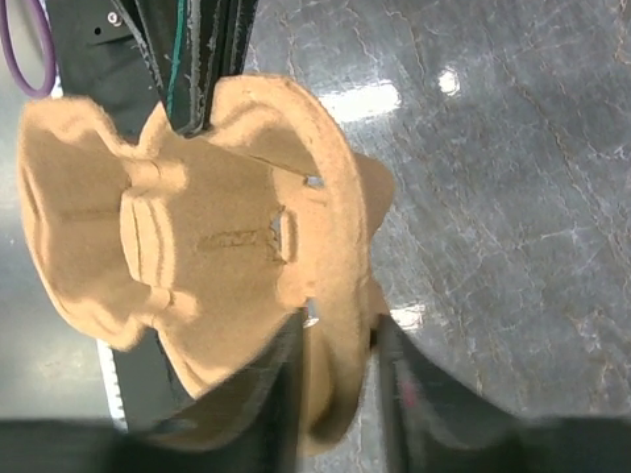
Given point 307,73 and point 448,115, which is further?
point 307,73

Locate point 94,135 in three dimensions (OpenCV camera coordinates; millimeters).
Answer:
(-87, -40, 211)

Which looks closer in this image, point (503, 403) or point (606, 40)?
point (606, 40)

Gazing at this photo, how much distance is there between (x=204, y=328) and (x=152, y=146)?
0.067m

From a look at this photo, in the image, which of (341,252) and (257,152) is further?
(257,152)

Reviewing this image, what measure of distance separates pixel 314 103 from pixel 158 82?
0.174ft

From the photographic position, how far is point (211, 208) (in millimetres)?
189

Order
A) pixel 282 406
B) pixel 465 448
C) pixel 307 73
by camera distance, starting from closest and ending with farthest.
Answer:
pixel 465 448
pixel 282 406
pixel 307 73

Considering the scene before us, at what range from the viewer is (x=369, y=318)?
123 millimetres

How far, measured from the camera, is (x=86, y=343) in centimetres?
46.7

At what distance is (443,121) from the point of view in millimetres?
369

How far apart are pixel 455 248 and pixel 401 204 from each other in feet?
0.167

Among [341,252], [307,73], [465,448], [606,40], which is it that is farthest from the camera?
[307,73]

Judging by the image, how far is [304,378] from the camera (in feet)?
0.417

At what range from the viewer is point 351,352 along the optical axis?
12.1 cm

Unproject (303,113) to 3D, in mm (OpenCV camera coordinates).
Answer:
(-3, -28, 119)

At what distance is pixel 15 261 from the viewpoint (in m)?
0.485

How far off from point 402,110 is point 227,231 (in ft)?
0.743

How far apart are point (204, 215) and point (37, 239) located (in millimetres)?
113

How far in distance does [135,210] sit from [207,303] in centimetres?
4.2

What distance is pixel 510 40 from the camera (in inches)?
13.88

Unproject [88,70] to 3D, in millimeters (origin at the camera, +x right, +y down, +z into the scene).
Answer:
(-190, -140, 450)

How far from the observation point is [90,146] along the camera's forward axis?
233 mm
